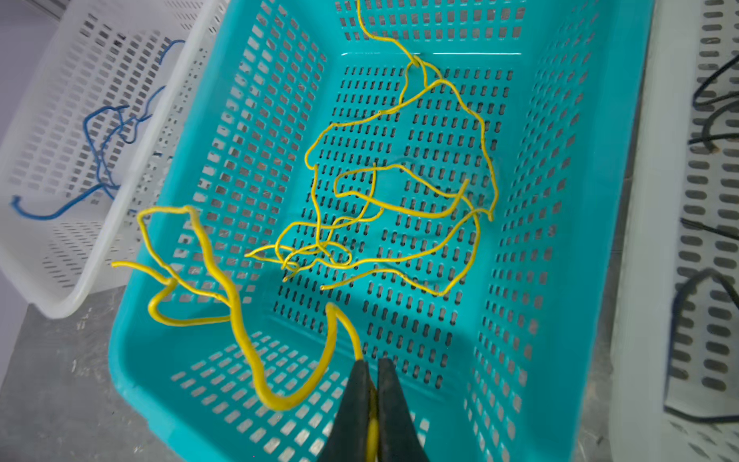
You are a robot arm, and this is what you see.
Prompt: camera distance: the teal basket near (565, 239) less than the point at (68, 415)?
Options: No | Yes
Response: Yes

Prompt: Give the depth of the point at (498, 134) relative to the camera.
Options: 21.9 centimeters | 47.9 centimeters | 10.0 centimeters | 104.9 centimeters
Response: 21.9 centimeters

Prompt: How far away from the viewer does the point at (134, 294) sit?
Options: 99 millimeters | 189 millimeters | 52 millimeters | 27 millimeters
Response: 189 millimeters

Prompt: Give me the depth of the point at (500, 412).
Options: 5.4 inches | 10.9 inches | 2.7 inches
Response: 5.4 inches

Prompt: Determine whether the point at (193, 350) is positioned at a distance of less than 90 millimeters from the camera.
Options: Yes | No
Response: No

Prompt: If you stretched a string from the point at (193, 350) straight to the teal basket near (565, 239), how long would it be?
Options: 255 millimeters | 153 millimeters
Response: 255 millimeters

